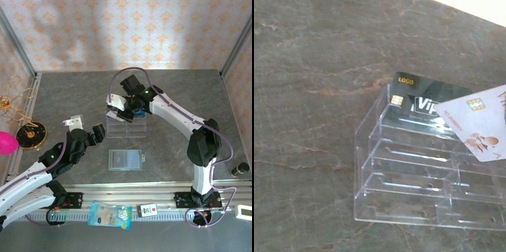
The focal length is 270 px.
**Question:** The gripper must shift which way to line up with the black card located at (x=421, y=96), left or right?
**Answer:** right

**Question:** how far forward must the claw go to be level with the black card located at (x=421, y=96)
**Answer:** roughly 18.0 cm

